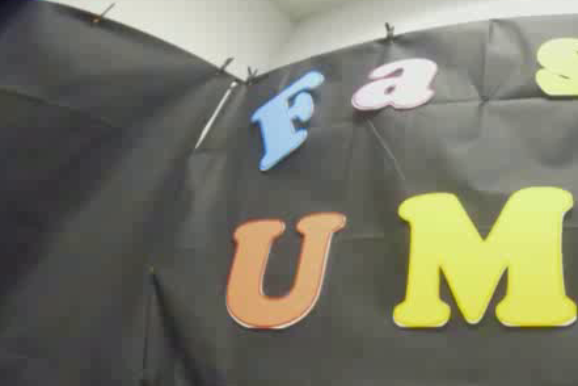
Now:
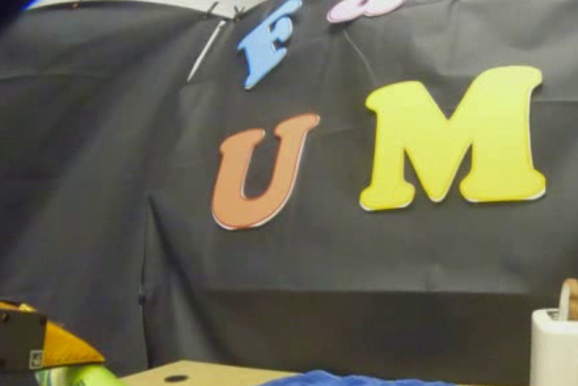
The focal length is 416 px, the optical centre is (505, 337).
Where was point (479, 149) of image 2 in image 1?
[514, 273]
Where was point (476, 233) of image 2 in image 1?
[511, 355]
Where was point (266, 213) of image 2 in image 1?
[290, 316]
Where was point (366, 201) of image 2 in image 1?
[400, 317]
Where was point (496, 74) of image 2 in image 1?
[529, 195]
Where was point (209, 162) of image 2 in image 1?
[221, 247]
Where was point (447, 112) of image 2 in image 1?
[482, 232]
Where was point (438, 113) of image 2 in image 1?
[473, 232]
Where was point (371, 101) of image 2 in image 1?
[404, 210]
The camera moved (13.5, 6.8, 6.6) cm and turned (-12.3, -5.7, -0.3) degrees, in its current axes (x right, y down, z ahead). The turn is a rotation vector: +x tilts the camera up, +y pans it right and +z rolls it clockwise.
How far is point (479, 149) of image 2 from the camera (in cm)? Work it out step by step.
In image 1: (514, 273)
Lens distortion: too large to triangulate
Depth by eye ≈ 65.1 cm
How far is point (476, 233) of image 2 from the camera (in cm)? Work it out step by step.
In image 1: (511, 355)
Lens distortion: too large to triangulate
Depth by eye ≈ 67.2 cm
